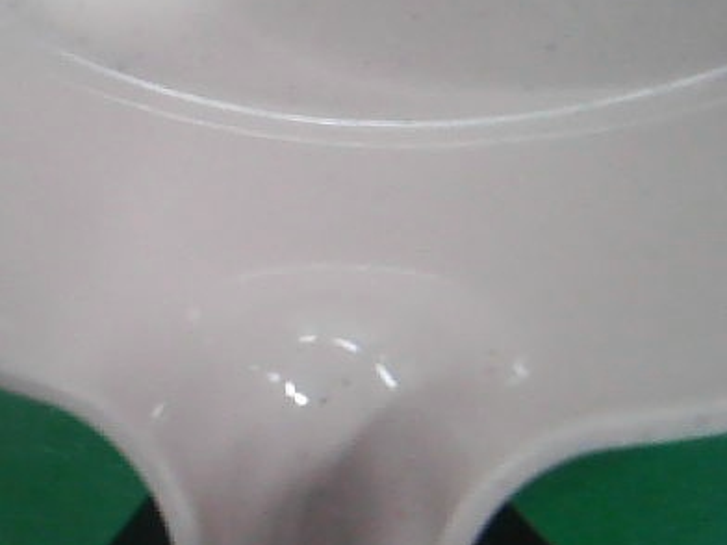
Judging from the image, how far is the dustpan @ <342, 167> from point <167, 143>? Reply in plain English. It's about 2.3 centimeters.
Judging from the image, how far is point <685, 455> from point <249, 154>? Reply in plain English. It's about 10.1 centimeters.
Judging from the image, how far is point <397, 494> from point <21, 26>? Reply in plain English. It's about 7.5 centimeters.
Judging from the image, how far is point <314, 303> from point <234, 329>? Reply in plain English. It's about 1.0 centimeters.
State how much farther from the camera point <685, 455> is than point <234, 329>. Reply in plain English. Looks like 5.8 centimeters.
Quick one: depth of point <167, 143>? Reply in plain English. Depth: 11.8 centimeters.
